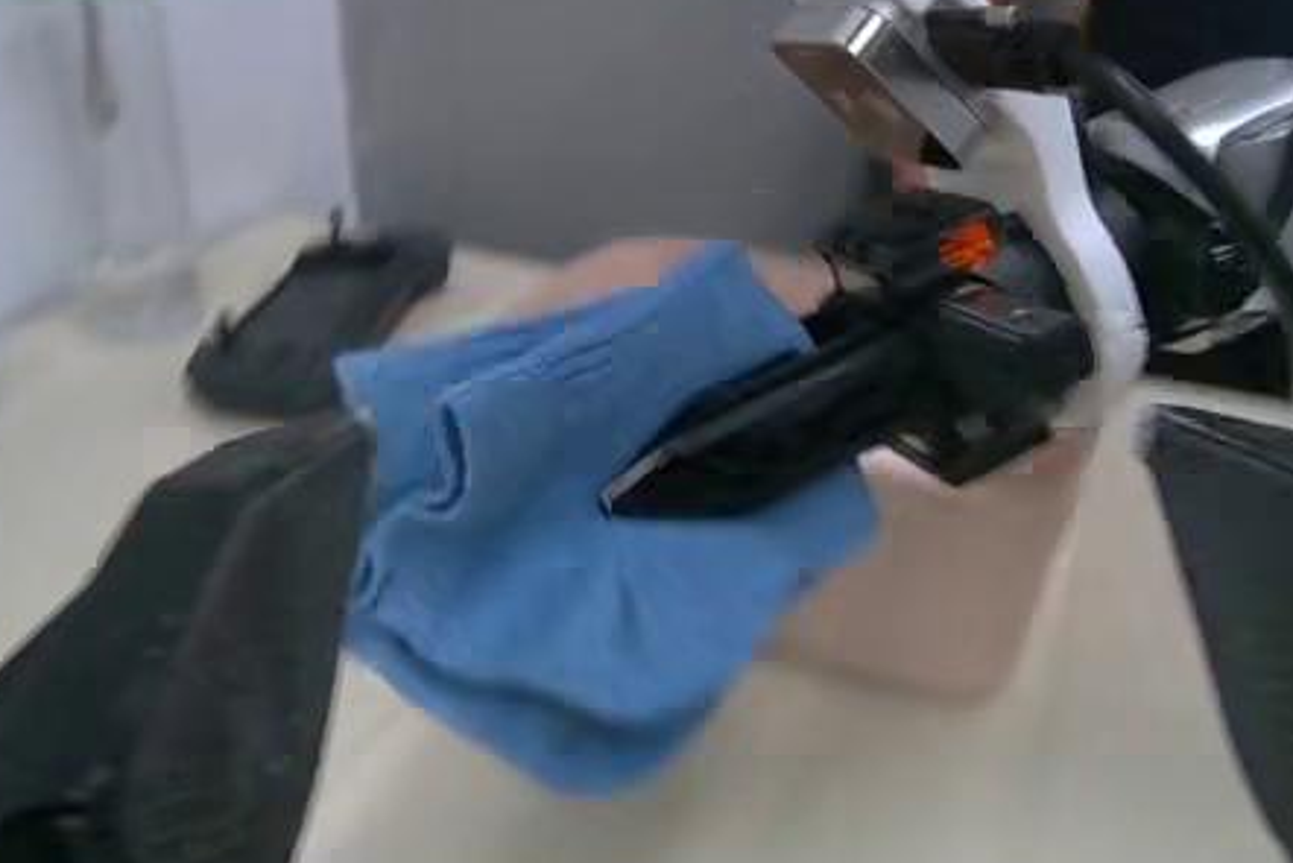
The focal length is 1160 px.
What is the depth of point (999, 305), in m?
0.246
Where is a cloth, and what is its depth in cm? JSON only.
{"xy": [577, 639], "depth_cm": 21.4}
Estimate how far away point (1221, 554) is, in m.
0.090
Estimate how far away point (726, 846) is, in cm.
35.3
